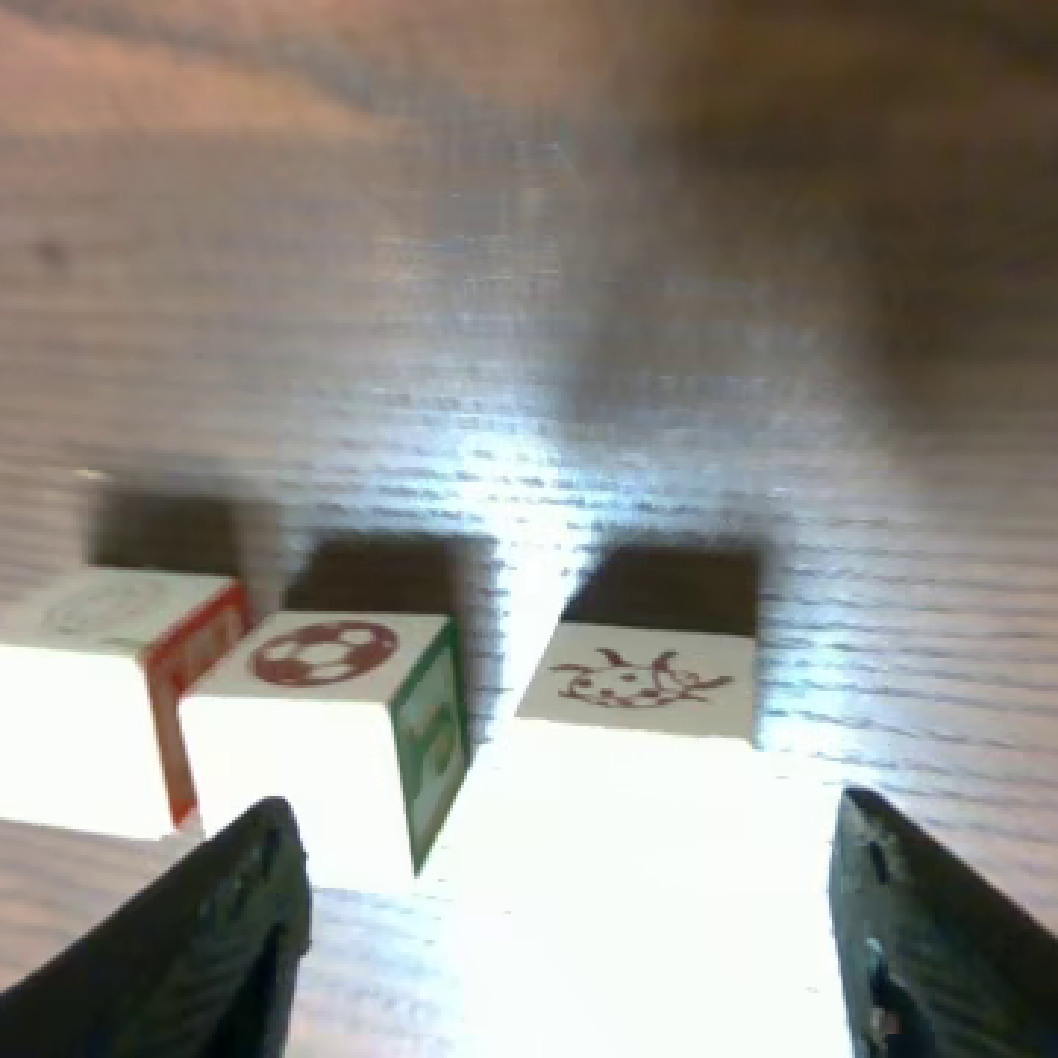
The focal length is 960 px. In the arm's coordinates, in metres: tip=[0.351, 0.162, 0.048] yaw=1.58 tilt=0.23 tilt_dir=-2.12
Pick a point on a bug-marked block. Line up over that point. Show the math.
Bug-marked block: at (630, 683)
Where the gripper would land: (595, 725)
Error right in the image ~ 0.003 m
Error up in the image ~ 0.000 m
Image right, in the arm's axes = (cos(yaw), sin(yaw)) = (cos(1.58), sin(1.58)) = (-0.009, 1.000)
Image up, in the arm's axes = (-sin(yaw), cos(yaw)) = (-1.000, -0.009)
Move = error right * image right + error up * image up = 0.003 * (-0.009, 1.000) + 0.000 * (-1.000, -0.009) = (0.000, 0.003) m
Target = tip + move = (0.351, 0.162) + (0.000, 0.003) = (0.351, 0.165) m
Length of the move = sqrt(0.000**2 + 0.003**2) = 0.003 m
Already lined up (within 0.02 m)? 0.003 < 0.02, so yes
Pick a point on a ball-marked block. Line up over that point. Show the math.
Ball-marked block: at (324, 733)
Where the gripper would land: (595, 725)
Error right in the image ~ -0.037 m
Error up in the image ~ -0.006 m
Image right, in the arm's axes = (cos(yaw), sin(yaw)) = (cos(1.58), sin(1.58)) = (-0.009, 1.000)
Image up, in the arm's axes = (-sin(yaw), cos(yaw)) = (-1.000, -0.009)
Move = error right * image right + error up * image up = -0.037 * (-0.009, 1.000) + (-0.006) * (-1.000, -0.009) = (0.006, -0.037) m
Target = tip + move = (0.351, 0.162) + (0.006, -0.037) = (0.357, 0.125) m
Length of the move = sqrt(0.006**2 + (-0.037)**2) = 0.037 m
Already lined up (within 0.02 m)? 0.037 >= 0.02, so no
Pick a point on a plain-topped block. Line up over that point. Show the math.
Plain-topped block: at (74, 721)
Where the gripper would land: (595, 725)
Error right in the image ~ -0.076 m
Error up in the image ~ -0.008 m
Image right, in the arm's axes = (cos(yaw), sin(yaw)) = (cos(1.58), sin(1.58)) = (-0.009, 1.000)
Image up, in the arm's axes = (-sin(yaw), cos(yaw)) = (-1.000, -0.009)
Move = error right * image right + error up * image up = -0.076 * (-0.009, 1.000) + (-0.008) * (-1.000, -0.009) = (0.009, -0.076) m
Target = tip + move = (0.351, 0.162) + (0.009, -0.076) = (0.360, 0.086) m
Length of the move = sqrt(0.009**2 + (-0.076)**2) = 0.077 m
Already lined up (within 0.02 m)? 0.077 >= 0.02, so no
